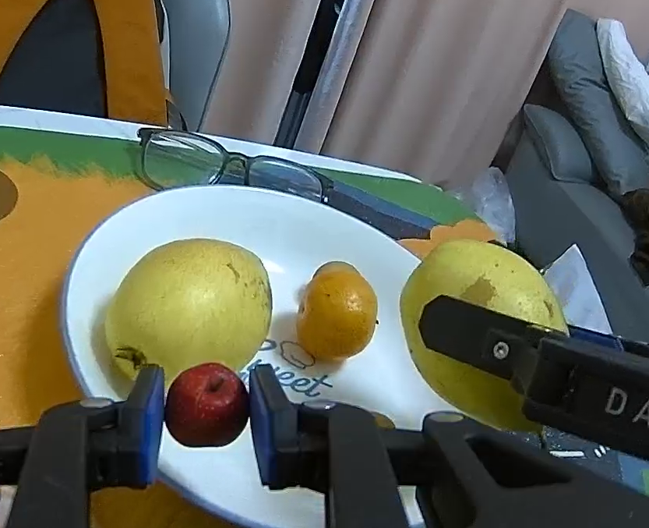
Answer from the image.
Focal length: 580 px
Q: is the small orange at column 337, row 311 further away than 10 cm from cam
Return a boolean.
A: true
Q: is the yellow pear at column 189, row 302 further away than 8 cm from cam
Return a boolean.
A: true
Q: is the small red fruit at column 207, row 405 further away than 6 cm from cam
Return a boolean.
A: true
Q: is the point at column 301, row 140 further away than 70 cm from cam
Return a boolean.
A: true
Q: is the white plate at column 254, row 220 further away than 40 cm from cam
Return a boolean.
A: false
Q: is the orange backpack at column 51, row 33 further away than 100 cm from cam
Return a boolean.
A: false
